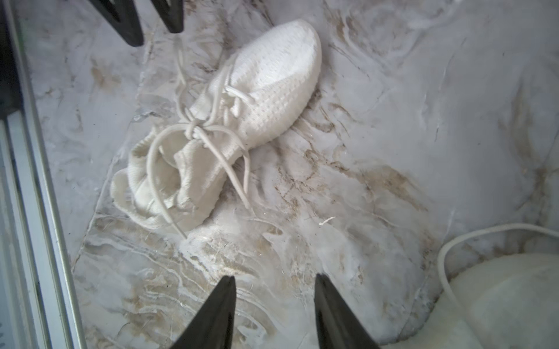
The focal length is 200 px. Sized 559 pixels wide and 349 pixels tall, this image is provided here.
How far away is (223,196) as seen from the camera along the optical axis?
21.6 centimetres

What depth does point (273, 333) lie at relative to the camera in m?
0.198

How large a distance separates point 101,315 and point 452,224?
386 mm

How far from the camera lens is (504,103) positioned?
184 millimetres

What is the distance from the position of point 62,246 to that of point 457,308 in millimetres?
422

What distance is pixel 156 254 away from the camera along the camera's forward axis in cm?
22.2

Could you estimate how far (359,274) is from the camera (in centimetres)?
19.1

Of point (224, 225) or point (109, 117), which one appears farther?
point (109, 117)

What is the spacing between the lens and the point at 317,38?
186 millimetres

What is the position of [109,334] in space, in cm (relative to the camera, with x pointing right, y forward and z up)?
(-18.9, 22.3, -17.2)

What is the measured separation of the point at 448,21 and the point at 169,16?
0.883 ft

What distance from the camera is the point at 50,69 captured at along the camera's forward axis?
262mm

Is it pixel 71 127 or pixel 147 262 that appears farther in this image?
pixel 71 127

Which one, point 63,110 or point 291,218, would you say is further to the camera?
point 63,110

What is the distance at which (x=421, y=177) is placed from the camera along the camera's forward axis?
0.190 metres

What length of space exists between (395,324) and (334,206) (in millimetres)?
116

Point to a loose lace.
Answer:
(441, 261)

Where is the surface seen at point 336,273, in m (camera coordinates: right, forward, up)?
(0.060, 0.194, -0.093)
